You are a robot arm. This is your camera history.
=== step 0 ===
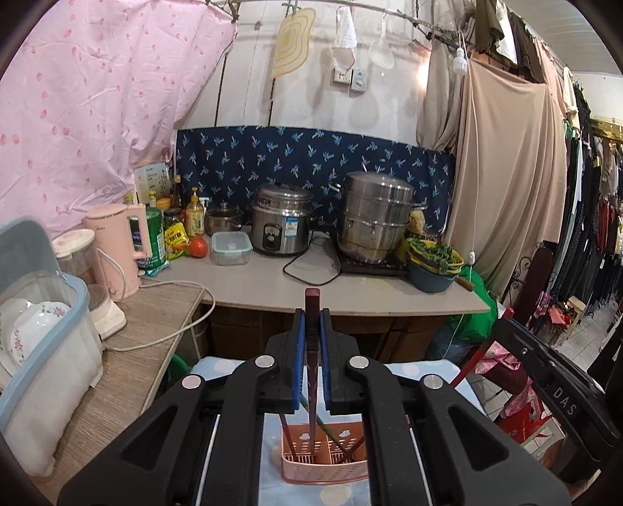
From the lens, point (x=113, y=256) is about 46 cm away.
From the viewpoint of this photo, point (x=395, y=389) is 6 cm away.
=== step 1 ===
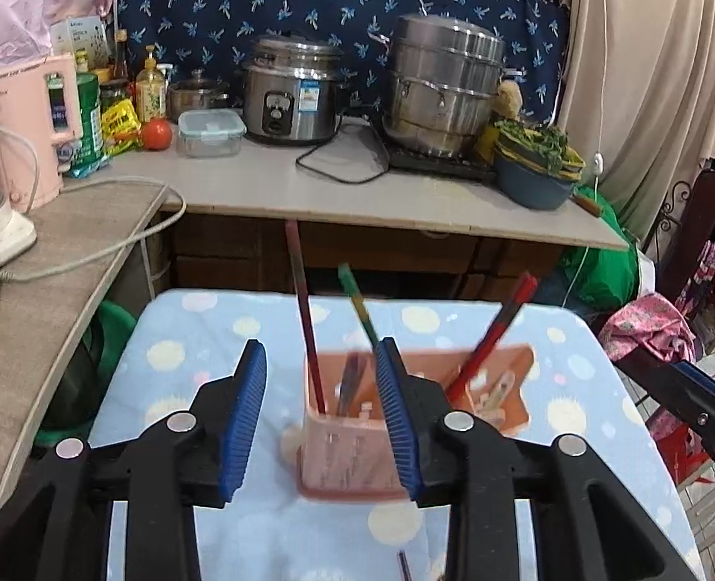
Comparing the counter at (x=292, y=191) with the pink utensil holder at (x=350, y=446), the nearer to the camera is the pink utensil holder.
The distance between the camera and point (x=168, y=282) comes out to 84 cm.
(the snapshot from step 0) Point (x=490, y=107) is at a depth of 80 cm.
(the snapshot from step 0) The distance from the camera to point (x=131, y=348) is 37 cm.
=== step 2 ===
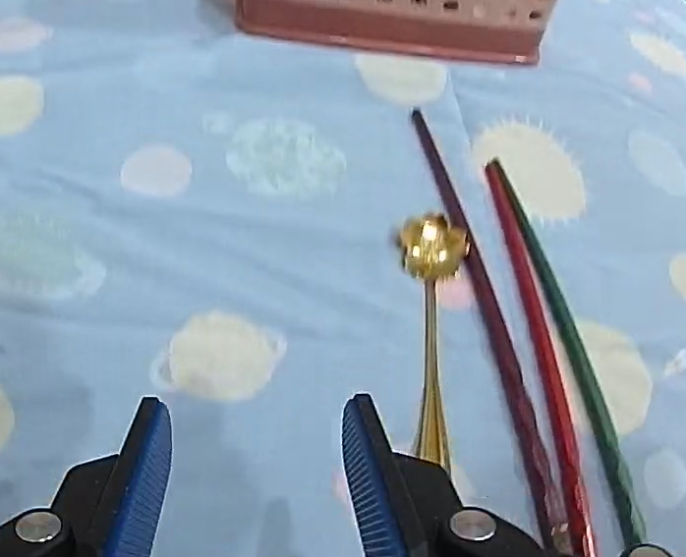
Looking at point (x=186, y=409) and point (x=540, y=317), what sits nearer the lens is point (x=186, y=409).
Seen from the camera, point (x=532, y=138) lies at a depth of 30 cm.
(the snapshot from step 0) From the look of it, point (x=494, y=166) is 92 cm from the camera.
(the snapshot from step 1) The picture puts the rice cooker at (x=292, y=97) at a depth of 79 cm.
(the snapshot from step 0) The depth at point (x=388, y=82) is 101 cm.
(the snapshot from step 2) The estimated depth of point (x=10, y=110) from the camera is 24 cm.
